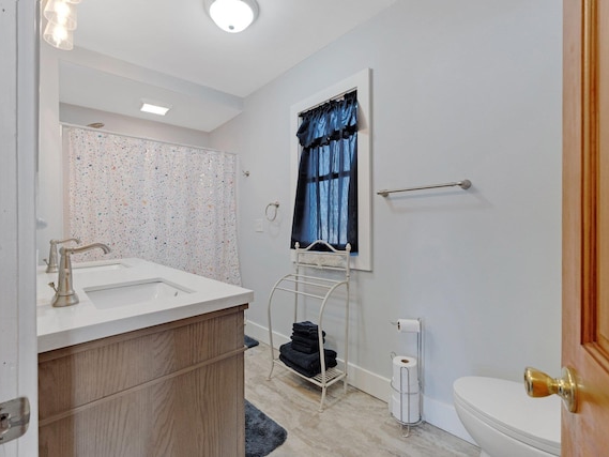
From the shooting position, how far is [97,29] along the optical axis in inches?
78.4

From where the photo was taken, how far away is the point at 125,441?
0.79 metres

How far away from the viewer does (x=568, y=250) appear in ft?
1.76

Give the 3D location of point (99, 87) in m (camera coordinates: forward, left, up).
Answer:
(2.52, 1.78, 1.22)

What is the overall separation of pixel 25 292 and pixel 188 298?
0.61m

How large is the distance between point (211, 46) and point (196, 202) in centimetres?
135

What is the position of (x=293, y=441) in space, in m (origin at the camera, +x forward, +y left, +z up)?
(1.51, 0.06, -1.08)

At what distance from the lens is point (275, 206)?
2.67 meters

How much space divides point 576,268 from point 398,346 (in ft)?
4.84

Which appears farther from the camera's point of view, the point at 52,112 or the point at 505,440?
the point at 52,112

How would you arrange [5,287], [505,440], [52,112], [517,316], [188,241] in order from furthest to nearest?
[188,241]
[52,112]
[517,316]
[505,440]
[5,287]

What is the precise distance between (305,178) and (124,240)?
1589 mm

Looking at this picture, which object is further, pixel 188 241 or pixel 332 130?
pixel 188 241

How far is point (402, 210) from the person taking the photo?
5.94ft

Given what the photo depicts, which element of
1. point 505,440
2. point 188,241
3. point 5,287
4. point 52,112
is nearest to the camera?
point 5,287

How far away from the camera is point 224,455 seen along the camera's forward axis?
39.1 inches

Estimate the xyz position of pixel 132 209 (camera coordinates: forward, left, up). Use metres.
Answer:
(2.48, 1.47, 0.16)

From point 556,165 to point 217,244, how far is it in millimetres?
2623

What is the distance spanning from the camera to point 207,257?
293 centimetres

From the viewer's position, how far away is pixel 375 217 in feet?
6.39

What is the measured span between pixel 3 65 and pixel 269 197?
7.92ft

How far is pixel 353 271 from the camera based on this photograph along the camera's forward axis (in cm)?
207

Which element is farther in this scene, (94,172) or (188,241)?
(188,241)
